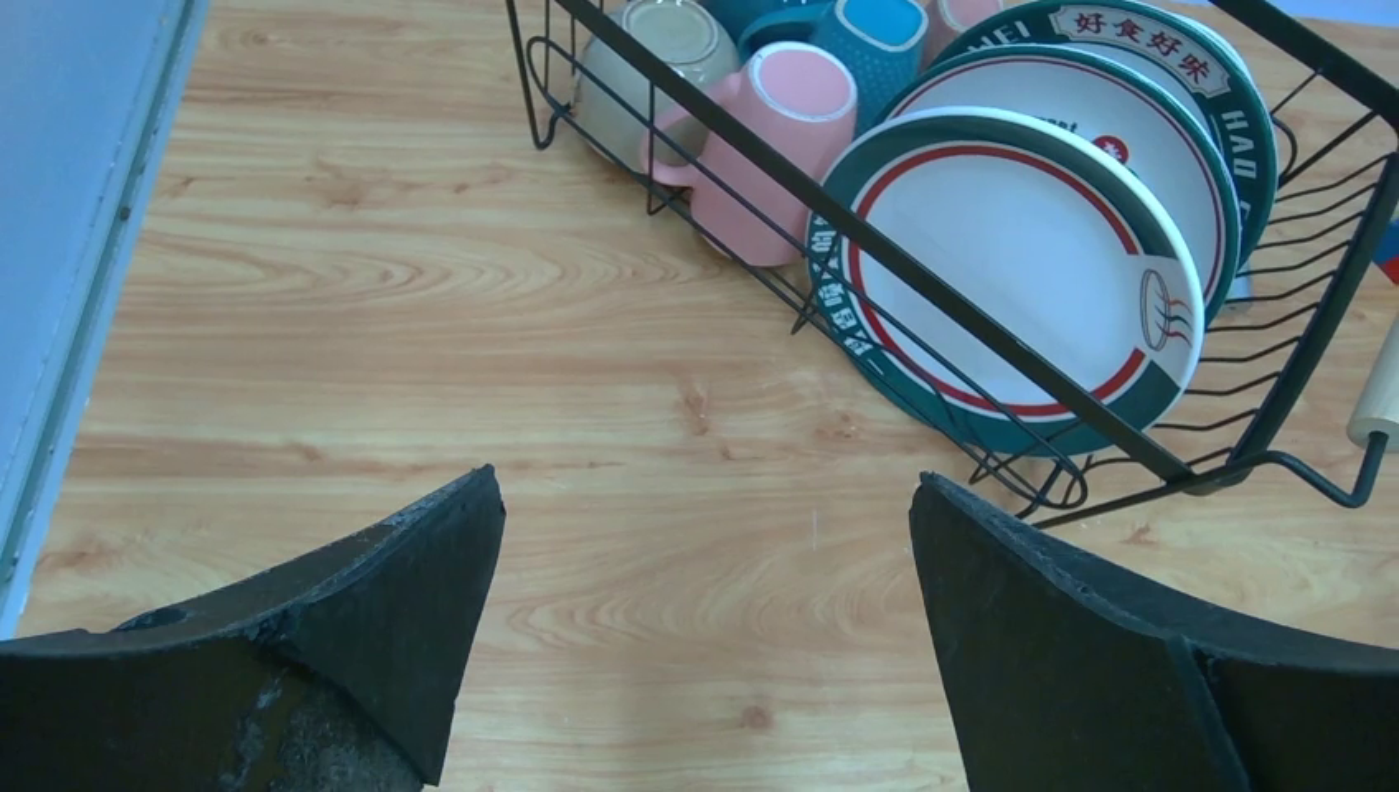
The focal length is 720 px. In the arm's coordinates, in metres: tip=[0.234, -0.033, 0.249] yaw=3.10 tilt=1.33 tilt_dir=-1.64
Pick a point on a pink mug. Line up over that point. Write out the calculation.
Pink mug: at (789, 94)
Where the gripper would land: (643, 633)
Error right in the picture ≈ 0.053 m
Error up in the picture ≈ 0.242 m
Picture right, in the arm's axes = (cos(yaw), sin(yaw)) = (cos(3.10), sin(3.10)) = (-0.999, 0.042)
Picture up, in the arm's axes = (-sin(yaw), cos(yaw)) = (-0.042, -0.999)
Move = error right × picture right + error up × picture up = 0.053 × (-0.999, 0.042) + 0.242 × (-0.042, -0.999) = (-0.063, -0.240) m
Target = tip + move = (0.234, -0.033) + (-0.063, -0.240) = (0.171, -0.273) m
Length of the move = √((-0.063)² + (-0.240)²) = 0.248 m
Lined up to begin with (within 0.02 m)? 0.248 ≥ 0.02, so no
